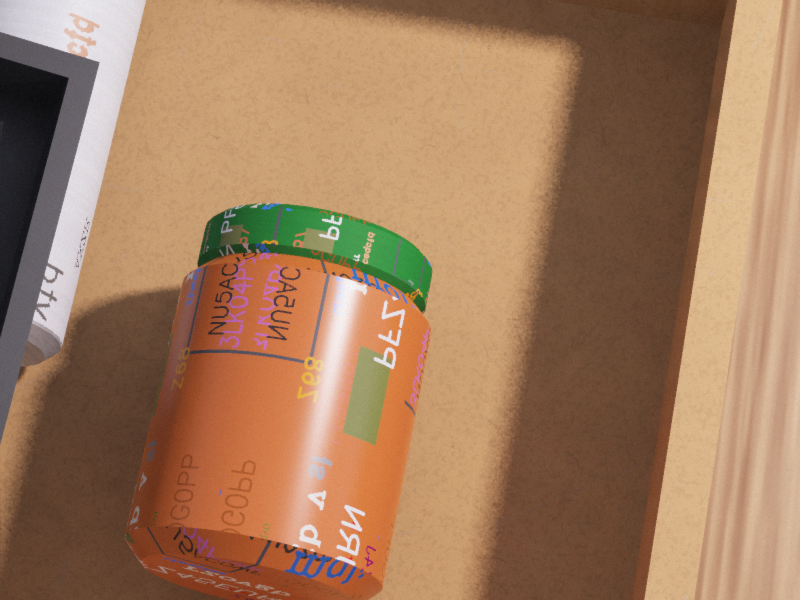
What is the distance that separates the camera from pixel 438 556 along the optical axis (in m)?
0.69

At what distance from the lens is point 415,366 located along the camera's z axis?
653mm

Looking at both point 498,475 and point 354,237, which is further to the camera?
point 498,475

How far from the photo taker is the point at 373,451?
63.3 cm

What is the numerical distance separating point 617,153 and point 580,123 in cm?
1.5

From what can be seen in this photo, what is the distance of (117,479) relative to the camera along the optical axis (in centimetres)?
69.4

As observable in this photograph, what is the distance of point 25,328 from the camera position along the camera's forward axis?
628mm

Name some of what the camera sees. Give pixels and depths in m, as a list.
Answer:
- jar [284, 408]: 0.624 m

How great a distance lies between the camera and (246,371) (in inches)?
24.71

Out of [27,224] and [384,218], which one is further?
[384,218]

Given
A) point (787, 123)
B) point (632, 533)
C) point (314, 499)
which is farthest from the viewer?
point (787, 123)

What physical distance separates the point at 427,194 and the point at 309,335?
106 millimetres

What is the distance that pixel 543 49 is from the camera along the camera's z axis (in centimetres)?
73.6

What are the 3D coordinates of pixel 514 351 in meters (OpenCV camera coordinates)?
(0.035, 0.016, 0.704)

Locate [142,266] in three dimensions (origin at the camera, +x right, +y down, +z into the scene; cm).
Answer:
(-8.0, -1.0, 71.5)

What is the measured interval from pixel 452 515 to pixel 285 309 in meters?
0.10

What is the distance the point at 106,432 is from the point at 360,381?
0.10m

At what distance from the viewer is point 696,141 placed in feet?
2.38
